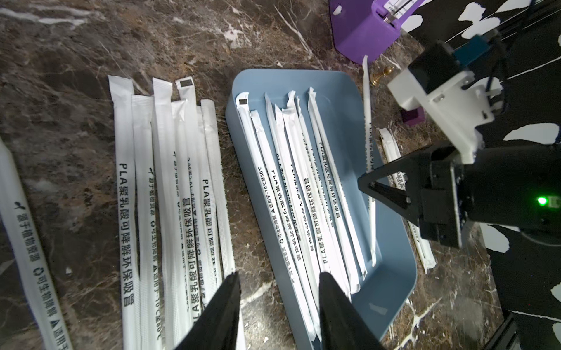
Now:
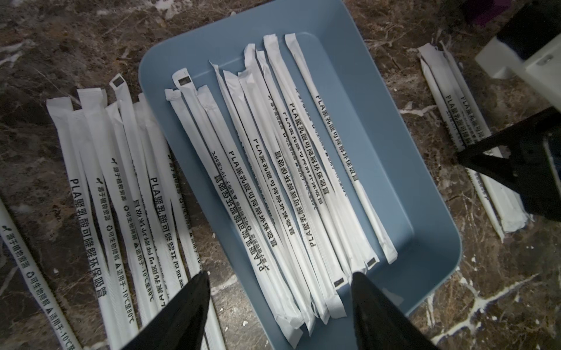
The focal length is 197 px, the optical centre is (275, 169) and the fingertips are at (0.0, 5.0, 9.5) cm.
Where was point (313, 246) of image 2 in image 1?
[326, 264]
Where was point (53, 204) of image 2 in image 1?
[85, 187]
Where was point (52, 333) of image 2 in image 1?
out of view
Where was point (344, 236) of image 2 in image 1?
[346, 257]
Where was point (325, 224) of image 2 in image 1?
[334, 245]
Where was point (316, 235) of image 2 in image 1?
[328, 253]
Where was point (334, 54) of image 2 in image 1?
[341, 117]
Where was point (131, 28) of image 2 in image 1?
[201, 43]
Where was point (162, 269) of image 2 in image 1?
[202, 276]
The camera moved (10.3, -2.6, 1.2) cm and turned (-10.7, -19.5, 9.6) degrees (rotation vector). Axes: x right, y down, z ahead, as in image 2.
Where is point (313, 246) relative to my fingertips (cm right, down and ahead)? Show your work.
Same point in image 1: (326, 264)
Lens distortion: small
Corrected for the turn = (326, 264) rotated by (10.7, 19.5, -9.6) degrees = (415, 217)
Shift in x = 415 - 313 = 102 px
Pixels from centre = 415 - 275 = 140 px
Depth = (focal length · move right - pixels from centre · move ahead) / shift = (197 · 10.3 - 140 · 1.2) / 102 = (2029.1 - 168) / 102 = 1861.1 / 102 = 18.2 cm
Right of the camera ≈ 3.6 cm
Down from the camera ≈ 6.7 cm
From the fingertips = (right, down, depth) - fingertips = (3.6, 6.7, 18.2) - (0.0, 5.0, 9.5) = (3.6, 1.7, 8.7) cm
Between the fingers? no
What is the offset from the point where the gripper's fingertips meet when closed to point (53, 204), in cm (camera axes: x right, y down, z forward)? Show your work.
Same point in image 1: (85, 187)
Lens distortion: small
Corrected for the turn = (85, 187) rotated by (10.7, 19.5, -9.6) degrees = (188, 170)
Shift in x = 188 - 53 = 135 px
Pixels from centre = 188 - 275 = -87 px
Depth = (focal length · move right - pixels from centre · move ahead) / shift = (197 · 10.3 - (-87) · 1.2) / 135 = (2029.1 - (-104.4)) / 135 = 2133.5 / 135 = 15.8 cm
Right of the camera = (x - centre x) · depth / focal length = (53 - 275) · 15.8 / 197 = -17.8 cm
Down from the camera = (y - centre y) · depth / focal length = (204 - 169) · 15.8 / 197 = 2.8 cm
From the fingertips = (right, down, depth) - fingertips = (-17.8, 2.8, 15.8) - (0.0, 5.0, 9.5) = (-17.8, -2.2, 6.3) cm
Between the fingers? no
